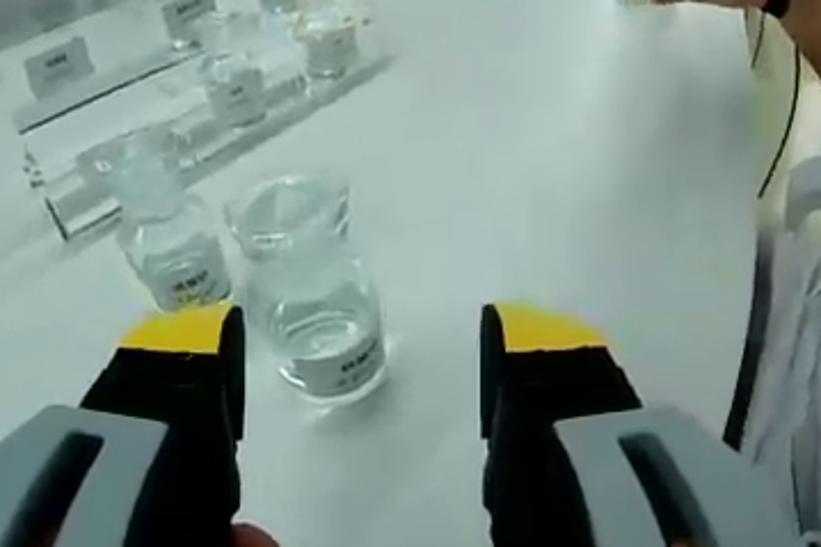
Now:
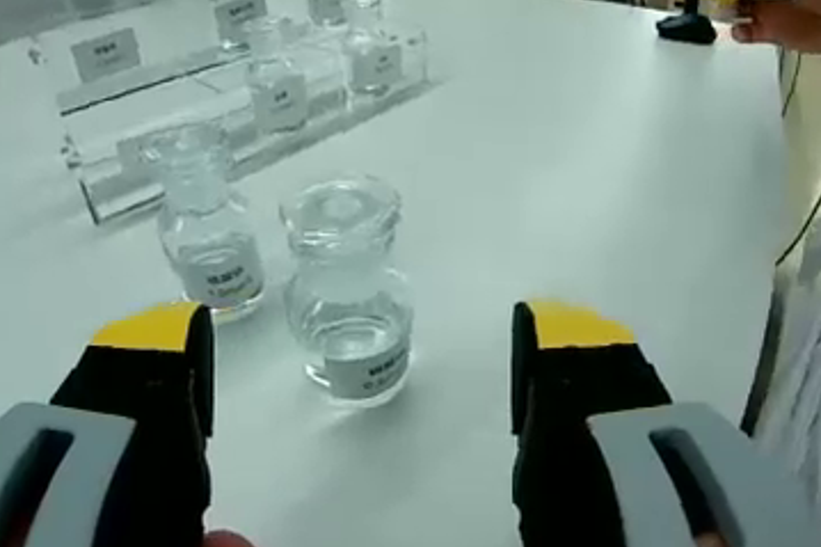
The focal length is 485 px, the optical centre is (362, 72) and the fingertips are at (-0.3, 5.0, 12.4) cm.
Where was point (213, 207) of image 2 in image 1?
[171, 212]
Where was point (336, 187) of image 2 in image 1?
[283, 183]
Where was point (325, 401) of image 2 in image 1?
[304, 400]
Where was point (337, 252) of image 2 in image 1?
[291, 250]
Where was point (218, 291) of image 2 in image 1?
[186, 298]
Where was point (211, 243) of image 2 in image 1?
[176, 249]
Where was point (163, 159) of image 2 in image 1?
[114, 170]
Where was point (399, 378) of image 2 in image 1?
[375, 371]
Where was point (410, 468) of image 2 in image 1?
[395, 462]
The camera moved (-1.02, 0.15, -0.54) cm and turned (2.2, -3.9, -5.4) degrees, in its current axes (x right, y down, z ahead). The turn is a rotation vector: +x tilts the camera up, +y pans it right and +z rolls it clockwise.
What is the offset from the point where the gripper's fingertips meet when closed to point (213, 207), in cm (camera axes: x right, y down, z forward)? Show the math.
Same point in image 1: (171, 212)
Lens distortion: too large to triangulate
Depth: about 19.6 cm
Right of the camera: about -6.4 cm
Down from the camera: about 5.8 cm
Offset = (right, down, depth) - fingertips = (-6.4, 5.8, 19.6) - (-0.3, 5.0, 12.4) = (-6.1, 0.8, 7.2) cm
Is that point where the fingertips would close? no
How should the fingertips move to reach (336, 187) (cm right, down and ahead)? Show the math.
Same point in image 1: (283, 183)
Lens distortion: too large to triangulate
Depth: about 15.7 cm
Right of the camera = (x - centre x) * depth / focal length = (336 - 362) * 15.7 / 485 = -0.8 cm
Down from the camera = (y - centre y) * depth / focal length = (187 - 72) * 15.7 / 485 = 3.7 cm
Offset = (right, down, depth) - fingertips = (-0.8, 3.7, 15.7) - (-0.3, 5.0, 12.4) = (-0.5, -1.3, 3.3) cm
Is that point where the fingertips would close? no
